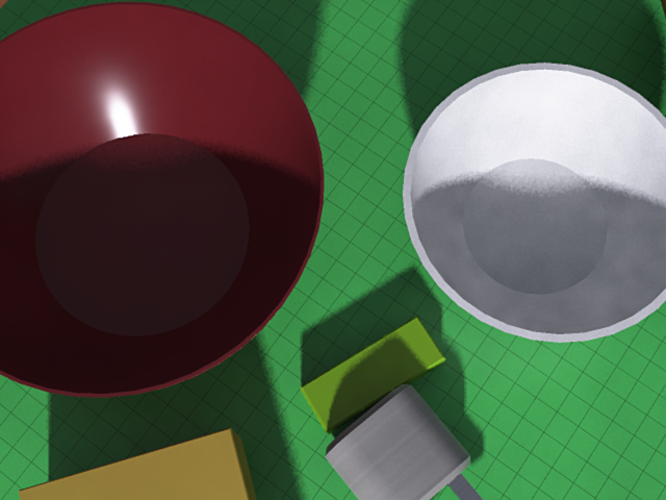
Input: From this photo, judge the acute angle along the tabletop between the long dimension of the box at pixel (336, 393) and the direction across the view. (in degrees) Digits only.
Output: 31
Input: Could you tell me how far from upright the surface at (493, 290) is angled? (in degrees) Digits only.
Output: 50
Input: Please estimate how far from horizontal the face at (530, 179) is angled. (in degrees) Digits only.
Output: 0
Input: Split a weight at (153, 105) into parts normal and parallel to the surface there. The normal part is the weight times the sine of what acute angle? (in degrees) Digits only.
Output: 40
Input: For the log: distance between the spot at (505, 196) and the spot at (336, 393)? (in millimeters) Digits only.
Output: 110
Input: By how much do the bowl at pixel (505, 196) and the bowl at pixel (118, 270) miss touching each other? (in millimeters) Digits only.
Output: 33
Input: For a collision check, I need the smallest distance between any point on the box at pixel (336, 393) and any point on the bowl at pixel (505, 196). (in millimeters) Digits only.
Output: 18
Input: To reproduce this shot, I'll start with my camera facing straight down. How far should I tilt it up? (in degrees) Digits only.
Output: 18
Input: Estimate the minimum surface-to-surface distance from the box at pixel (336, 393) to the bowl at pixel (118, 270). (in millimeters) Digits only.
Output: 33
